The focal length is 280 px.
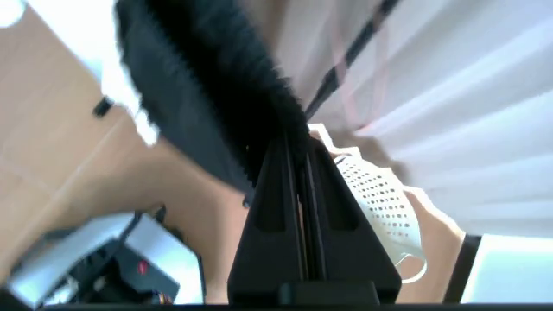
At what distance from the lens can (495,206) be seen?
42.68 inches

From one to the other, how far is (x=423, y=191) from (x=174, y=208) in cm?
113.9

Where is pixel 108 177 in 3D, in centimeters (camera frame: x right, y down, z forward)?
(-68.9, 8.6, 116.2)

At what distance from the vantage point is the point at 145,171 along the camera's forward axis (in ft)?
3.92

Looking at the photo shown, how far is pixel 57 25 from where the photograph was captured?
1.928ft

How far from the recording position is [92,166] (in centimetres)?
116.0

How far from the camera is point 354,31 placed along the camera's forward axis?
0.70 meters

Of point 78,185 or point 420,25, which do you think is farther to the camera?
point 78,185

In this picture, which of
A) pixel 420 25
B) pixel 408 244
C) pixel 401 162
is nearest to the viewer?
pixel 420 25

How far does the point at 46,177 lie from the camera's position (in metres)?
1.12

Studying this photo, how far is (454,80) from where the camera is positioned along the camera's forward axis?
0.68 metres

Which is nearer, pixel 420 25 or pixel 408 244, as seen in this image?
pixel 420 25

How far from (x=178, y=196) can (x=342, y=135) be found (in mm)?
757

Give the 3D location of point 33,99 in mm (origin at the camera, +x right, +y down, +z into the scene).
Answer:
(-1021, -242, 1177)

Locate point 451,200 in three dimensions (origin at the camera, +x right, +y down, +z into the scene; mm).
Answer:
(795, 197, 1252)

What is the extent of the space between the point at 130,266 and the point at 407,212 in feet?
3.15

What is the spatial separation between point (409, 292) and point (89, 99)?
1.68 metres

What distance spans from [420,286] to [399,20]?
118.6 cm

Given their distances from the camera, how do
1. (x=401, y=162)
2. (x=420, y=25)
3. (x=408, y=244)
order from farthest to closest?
(x=401, y=162) > (x=408, y=244) > (x=420, y=25)

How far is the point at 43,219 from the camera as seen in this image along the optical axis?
1.07 m

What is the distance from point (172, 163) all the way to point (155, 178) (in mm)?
93

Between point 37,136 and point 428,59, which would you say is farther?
point 37,136

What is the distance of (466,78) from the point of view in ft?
2.17
